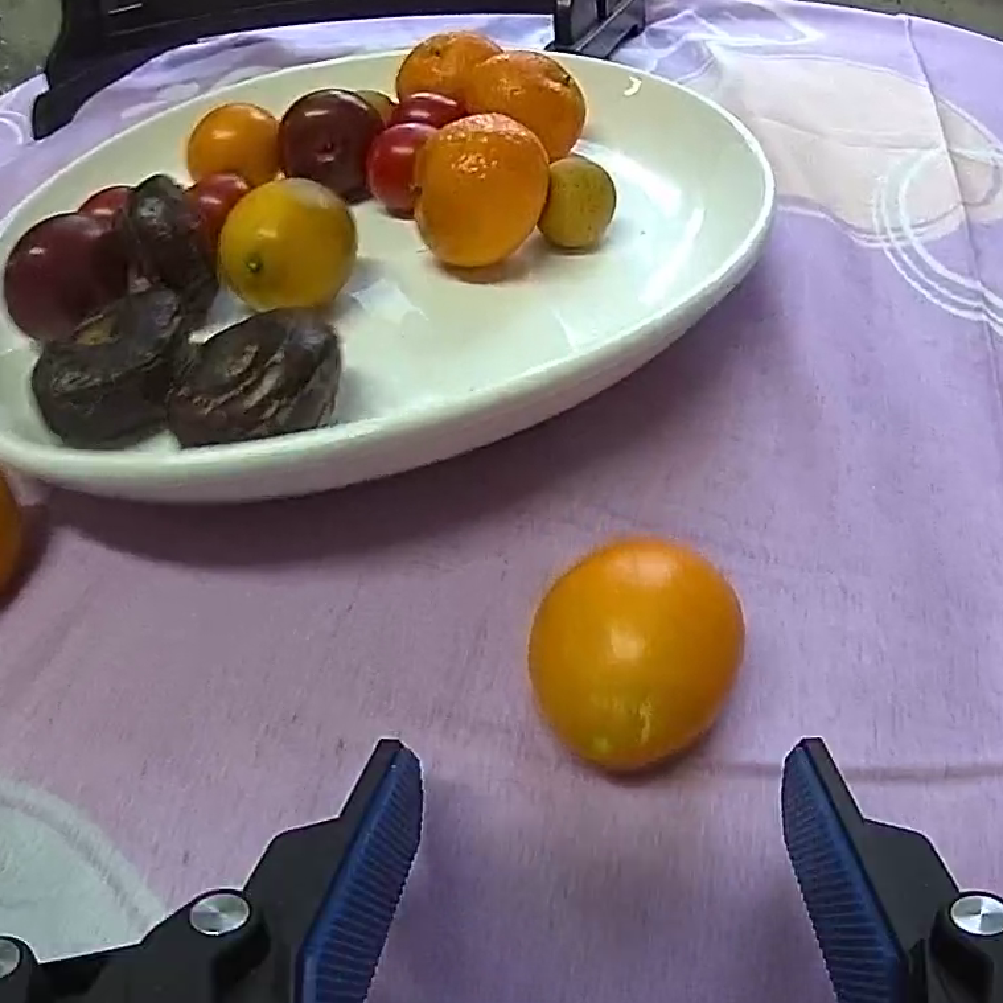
Pulling a blind down over this picture from the top, which disappears first: the dark fruit at (x=68, y=268) or the small orange at (x=640, y=632)?
a) the small orange
b) the dark fruit
-> b)
On which side should I place a label so it sits over the dark fruit at (x=68, y=268), right or left?
a) left
b) right
-> a)
If a vertical crop line were drawn between the dark fruit at (x=68, y=268) and the small orange at (x=640, y=632), which side, left or right, should you keep to retain the dark fruit at (x=68, y=268)?
a) left
b) right
-> a)
Does the small orange at (x=640, y=632) fail to be nearer the lens than the dark fruit at (x=68, y=268)?
a) no
b) yes
-> a)
